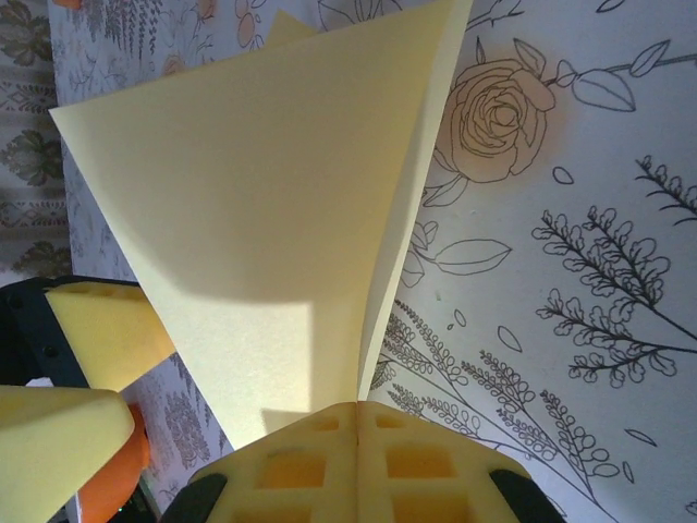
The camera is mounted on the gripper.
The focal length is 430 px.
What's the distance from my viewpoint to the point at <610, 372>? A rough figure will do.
Estimated at 8cm.

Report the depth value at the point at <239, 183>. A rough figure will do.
Roughly 12cm from the viewpoint.

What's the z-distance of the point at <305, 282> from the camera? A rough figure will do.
The point at <305, 282> sits about 12cm away.

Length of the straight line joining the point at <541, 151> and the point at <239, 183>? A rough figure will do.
8cm

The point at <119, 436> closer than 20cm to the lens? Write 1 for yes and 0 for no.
1

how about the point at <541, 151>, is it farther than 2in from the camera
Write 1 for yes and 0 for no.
1

